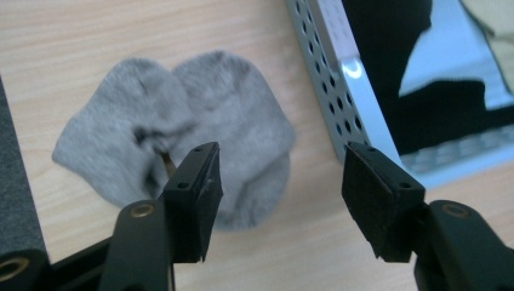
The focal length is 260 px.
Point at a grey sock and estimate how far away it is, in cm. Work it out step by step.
Pixel: (173, 137)
Edges: (83, 108), (289, 155)
Apparent size = √((289 − 83)² + (155 − 108)²) = 211 px
Actual size ≈ 14.8 cm
Distance = focal length × actual size ÷ apparent size = 260 × 14.8 ÷ 211 = 18.2 cm
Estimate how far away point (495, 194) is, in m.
0.213
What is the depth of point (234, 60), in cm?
18.8
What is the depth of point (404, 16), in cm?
20.4
